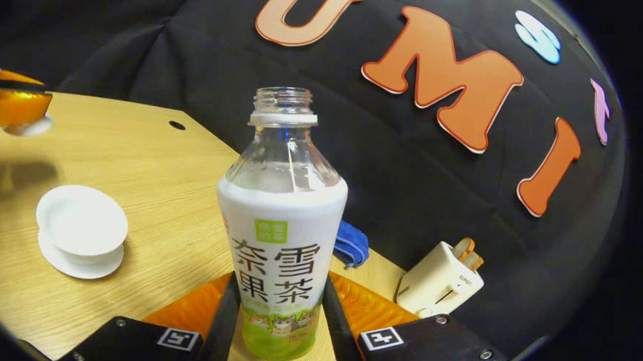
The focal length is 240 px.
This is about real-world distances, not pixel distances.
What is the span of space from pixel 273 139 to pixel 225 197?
1.23 inches

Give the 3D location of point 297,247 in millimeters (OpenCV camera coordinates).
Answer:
(-8, 28, 83)

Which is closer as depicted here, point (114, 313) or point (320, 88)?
point (114, 313)

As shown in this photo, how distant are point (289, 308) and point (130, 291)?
0.190m

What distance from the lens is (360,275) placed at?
18.02 inches

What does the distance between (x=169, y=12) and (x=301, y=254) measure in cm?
107.1

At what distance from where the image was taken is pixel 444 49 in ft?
1.437

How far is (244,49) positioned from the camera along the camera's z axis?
587 mm

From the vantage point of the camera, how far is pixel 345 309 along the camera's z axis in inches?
3.72

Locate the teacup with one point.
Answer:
(81,224)

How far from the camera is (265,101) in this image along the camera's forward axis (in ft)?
0.284

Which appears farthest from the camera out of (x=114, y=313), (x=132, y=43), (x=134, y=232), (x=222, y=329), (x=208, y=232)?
(x=132, y=43)

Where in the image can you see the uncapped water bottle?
(282, 226)

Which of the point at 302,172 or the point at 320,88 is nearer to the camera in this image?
the point at 302,172

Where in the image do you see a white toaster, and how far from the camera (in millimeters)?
[442,277], 353 millimeters

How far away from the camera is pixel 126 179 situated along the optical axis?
0.923 feet

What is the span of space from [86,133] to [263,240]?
0.506 meters

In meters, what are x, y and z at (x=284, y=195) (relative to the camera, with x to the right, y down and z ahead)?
(-0.012, 0.006, 0.077)

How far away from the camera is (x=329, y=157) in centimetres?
57.9

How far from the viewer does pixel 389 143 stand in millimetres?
528
